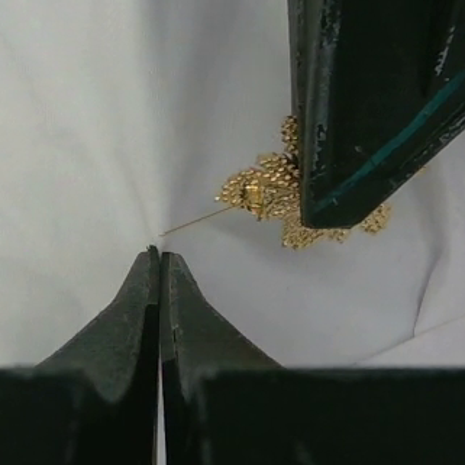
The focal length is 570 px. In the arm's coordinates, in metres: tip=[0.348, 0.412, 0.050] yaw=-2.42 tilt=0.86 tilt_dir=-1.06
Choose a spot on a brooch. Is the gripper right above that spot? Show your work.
Brooch: at (265, 191)
Going straight down, the gripper lands at: (140, 259)
Offset right in the picture ≈ 0.020 m
Offset up in the picture ≈ 0.021 m
Picture right, in the arm's axes = (cos(yaw), sin(yaw)) = (cos(-2.42), sin(-2.42)) = (-0.751, -0.661)
Picture up, in the arm's axes = (-sin(yaw), cos(yaw)) = (0.661, -0.751)
Move = offset right × picture right + offset up × picture up = 0.020 × (-0.751, -0.661) + 0.021 × (0.661, -0.751) = (-0.001, -0.029) m
Target = tip + move = (0.348, 0.412) + (-0.001, -0.029) = (0.347, 0.383) m
Distance to move = √((-0.001)² + (-0.029)²) = 0.029 m
Lined up (within 0.02 m)? 0.029 ≥ 0.02, so no
